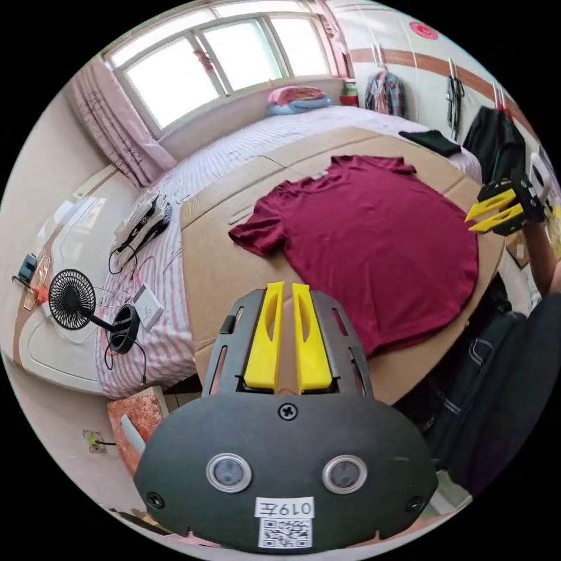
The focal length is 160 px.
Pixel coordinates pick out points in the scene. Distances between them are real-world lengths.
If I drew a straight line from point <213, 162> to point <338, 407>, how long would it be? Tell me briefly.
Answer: Around 54.9 in, point to point.
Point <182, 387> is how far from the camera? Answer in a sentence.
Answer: It's roughly 18.9 in from the lens.
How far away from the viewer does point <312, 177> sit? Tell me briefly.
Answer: Somewhere near 18.6 in.
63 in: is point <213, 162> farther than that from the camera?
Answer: No
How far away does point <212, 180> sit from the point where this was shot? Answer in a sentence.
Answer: Point <212, 180> sits about 29.7 in away.
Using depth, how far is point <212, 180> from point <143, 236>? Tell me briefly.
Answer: Just about 18.5 in.
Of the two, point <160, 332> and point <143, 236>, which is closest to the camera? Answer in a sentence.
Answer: The nearer one is point <160, 332>.
